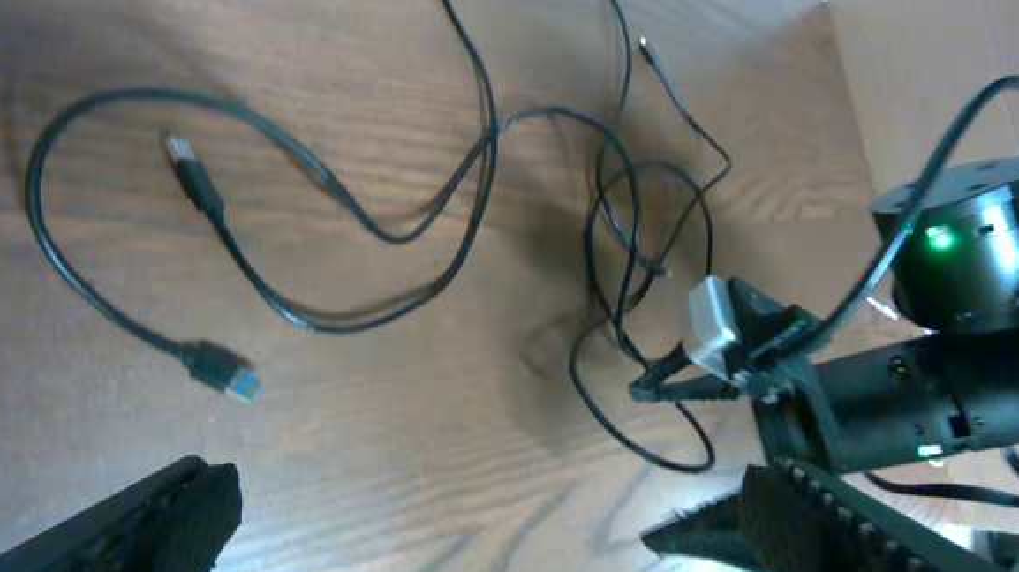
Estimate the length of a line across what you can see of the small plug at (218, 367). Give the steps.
Physical size: about 3.7 cm
Opposite edges: (186, 352), (260, 387)
Apparent size = sqrt((260 - 186)^2 + (387 - 352)^2) = 82 px
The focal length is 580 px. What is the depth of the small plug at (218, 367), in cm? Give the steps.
Depth = focal length * physical size / apparent size = 580 * 3.7 / 82 = 26.2 cm
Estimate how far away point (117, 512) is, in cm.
7.1
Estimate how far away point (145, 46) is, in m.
0.284
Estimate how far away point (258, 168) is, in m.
0.307
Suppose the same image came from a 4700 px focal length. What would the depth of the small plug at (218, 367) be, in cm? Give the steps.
Depth = focal length * physical size / apparent size = 4700 * 3.7 / 82 = 212.1 cm
